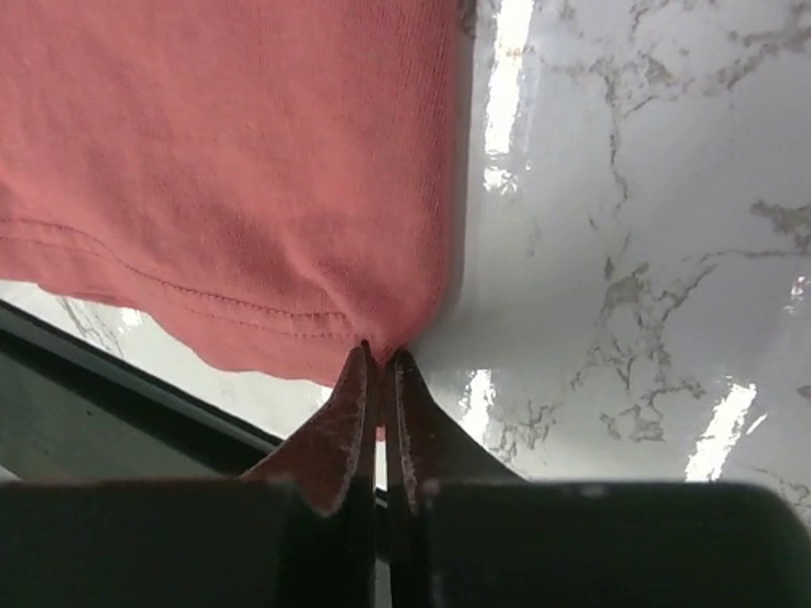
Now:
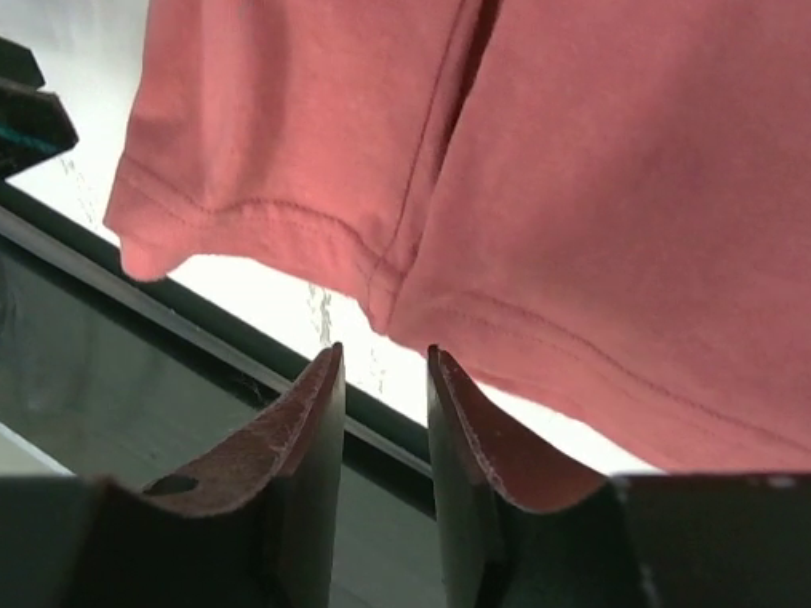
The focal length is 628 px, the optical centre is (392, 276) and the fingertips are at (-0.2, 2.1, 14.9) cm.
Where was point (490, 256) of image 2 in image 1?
[12, 183]
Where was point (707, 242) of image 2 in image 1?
[112, 124]
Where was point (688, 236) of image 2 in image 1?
[99, 122]
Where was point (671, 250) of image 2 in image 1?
[96, 139]
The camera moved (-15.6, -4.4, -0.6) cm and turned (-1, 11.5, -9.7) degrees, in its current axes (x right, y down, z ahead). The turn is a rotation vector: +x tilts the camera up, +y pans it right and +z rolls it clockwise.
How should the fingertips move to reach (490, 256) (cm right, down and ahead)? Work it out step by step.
Match in image 1: (12, 183)
Lens distortion: small
With the camera's turn undone = (12, 183) rotated by (1, -11.5, 9.7) degrees = (-161, 71)
Disparity in x = -161 - 490 = -651 px
Pixels from centre = -161 - 392 = -553 px
Depth = (focal length · move right - pixels from centre · move ahead) / disparity = (628 · (-15.6) - (-553) · (-0.6)) / (-651) = (-9796.8 - 331.8) / (-651) = -10128.6 / (-651) = 15.6 cm
Right of the camera = (x - centre x) · depth / focal length = (490 - 392) · 15.6 / 628 = 2.4 cm
Down from the camera = (y - centre y) · depth / focal length = (256 - 276) · 15.6 / 628 = -0.5 cm
Offset = (right, down, depth) - fingertips = (2.4, -0.5, 15.6) - (-0.2, 2.1, 14.9) = (2.6, -2.6, 0.7) cm
Would the fingertips close on that exact spot? no
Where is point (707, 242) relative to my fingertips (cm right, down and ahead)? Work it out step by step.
Match in image 1: (112, 124)
Lens distortion: small
With the camera's turn undone = (112, 124) rotated by (1, -11.5, 9.7) degrees = (-22, 32)
Disparity in x = -22 - 707 = -729 px
Pixels from centre = -22 - 392 = -414 px
Depth = (focal length · move right - pixels from centre · move ahead) / disparity = (628 · (-15.6) - (-414) · (-0.6)) / (-729) = (-9796.8 - 248.4) / (-729) = -10045.2 / (-729) = 13.8 cm
Right of the camera = (x - centre x) · depth / focal length = (707 - 392) · 13.8 / 628 = 6.9 cm
Down from the camera = (y - centre y) · depth / focal length = (242 - 276) · 13.8 / 628 = -0.7 cm
Offset = (right, down, depth) - fingertips = (6.9, -0.7, 13.8) - (-0.2, 2.1, 14.9) = (7.1, -2.8, -1.1) cm
Would the fingertips close on that exact spot? no
